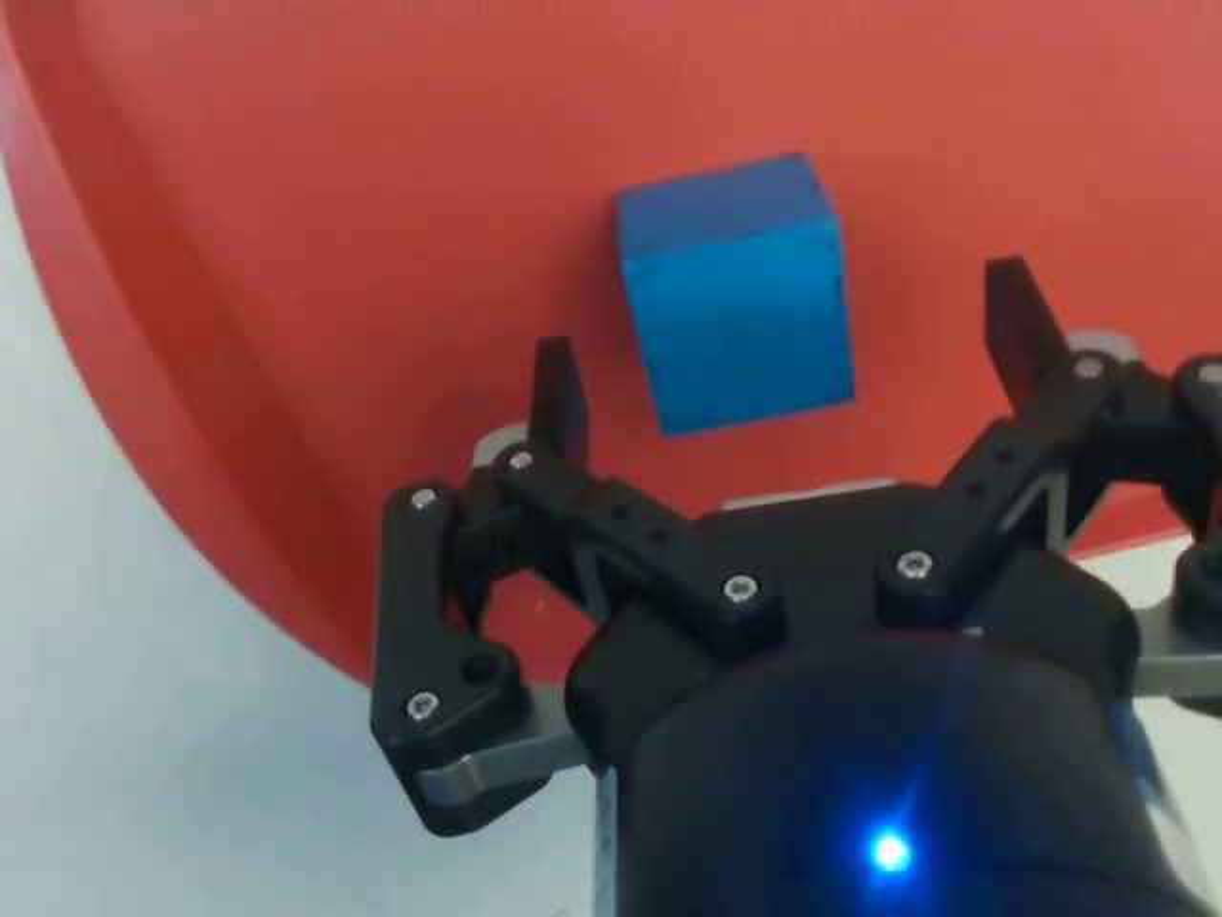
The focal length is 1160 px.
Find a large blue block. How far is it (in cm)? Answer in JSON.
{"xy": [736, 293], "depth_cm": 26.2}
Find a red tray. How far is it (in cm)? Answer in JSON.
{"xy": [289, 230], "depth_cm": 30.9}
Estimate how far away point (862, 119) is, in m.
0.296
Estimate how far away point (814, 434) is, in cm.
34.9
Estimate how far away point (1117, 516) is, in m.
0.356
